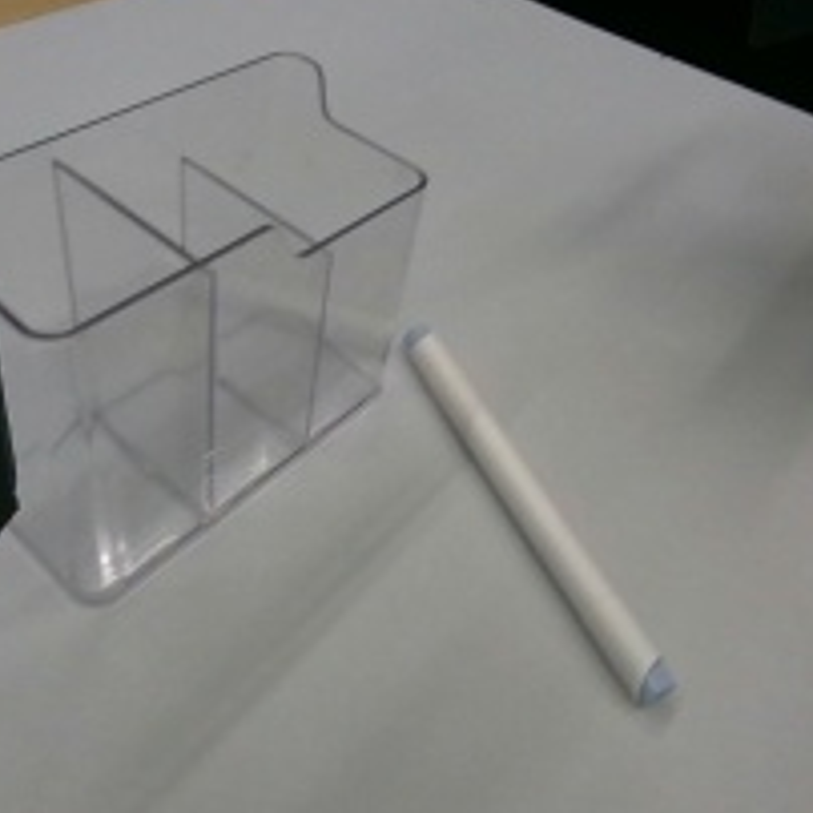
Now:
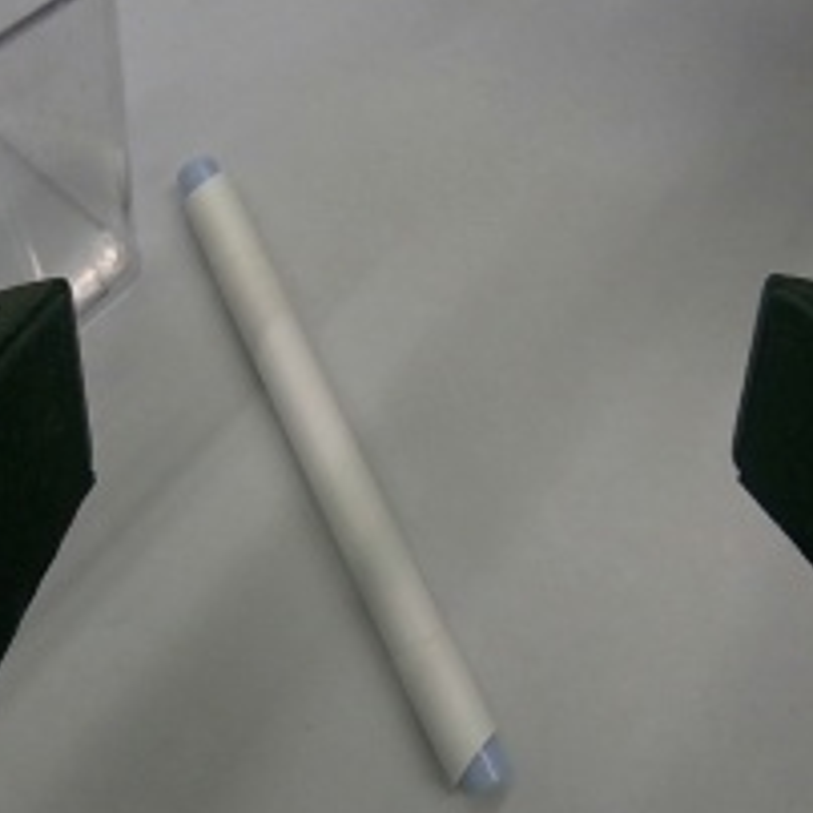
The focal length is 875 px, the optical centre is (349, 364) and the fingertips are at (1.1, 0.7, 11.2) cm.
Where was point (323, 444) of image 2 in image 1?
[520, 482]
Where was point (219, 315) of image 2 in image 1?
[437, 417]
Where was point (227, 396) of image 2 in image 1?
[446, 465]
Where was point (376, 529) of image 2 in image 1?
[560, 532]
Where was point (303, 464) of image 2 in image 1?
[505, 500]
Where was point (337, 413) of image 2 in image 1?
[526, 466]
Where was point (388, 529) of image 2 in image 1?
[568, 533]
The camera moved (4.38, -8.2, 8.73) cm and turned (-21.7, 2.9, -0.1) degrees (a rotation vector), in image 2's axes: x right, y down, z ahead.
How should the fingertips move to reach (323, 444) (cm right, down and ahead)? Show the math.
In image 1: (520, 482)
Lens distortion: small
With the camera's turn undone = (520, 482) rotated by (21.7, -2.9, 0.1) degrees = (477, 146)
Disparity in y = 146 - 444 = -298 px
Pixels from centre = 146 - 364 = -218 px
Depth = (focal length * move down - pixels from centre * move ahead) / disparity = (875 * (-8.2) - (-218) * 8.73) / (-298) = (-7175 - (-1903.14)) / (-298) = -5271.86 / (-298) = 17.7 cm
Right of the camera = (x - centre x) * depth / focal length = (323 - 349) * 17.7 / 875 = -0.5 cm
Down from the camera = (y - centre y) * depth / focal length = (444 - 364) * 17.7 / 875 = 1.6 cm
Offset = (right, down, depth) - fingertips = (-0.5, 1.6, 17.7) - (1.1, 0.7, 11.2) = (-1.6, 0.9, 6.5) cm
If I closed now, would that point be between the fingertips? no
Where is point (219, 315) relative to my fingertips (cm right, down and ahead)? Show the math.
In image 1: (437, 417)
Lens distortion: small
With the camera's turn undone = (437, 417) rotated by (21.7, -2.9, 0.1) degrees = (395, 76)
Disparity in y = 76 - 315 = -239 px
Pixels from centre = 76 - 364 = -288 px
Depth = (focal length * move down - pixels from centre * move ahead) / disparity = (875 * (-8.2) - (-288) * 8.73) / (-239) = (-7175 - (-2514.24)) / (-239) = -4660.76 / (-239) = 19.5 cm
Right of the camera = (x - centre x) * depth / focal length = (219 - 349) * 19.5 / 875 = -2.9 cm
Down from the camera = (y - centre y) * depth / focal length = (315 - 364) * 19.5 / 875 = -1.1 cm
Offset = (right, down, depth) - fingertips = (-2.9, -1.1, 19.5) - (1.1, 0.7, 11.2) = (-4.0, -1.8, 8.3) cm
If I closed now, would that point be between the fingertips? no
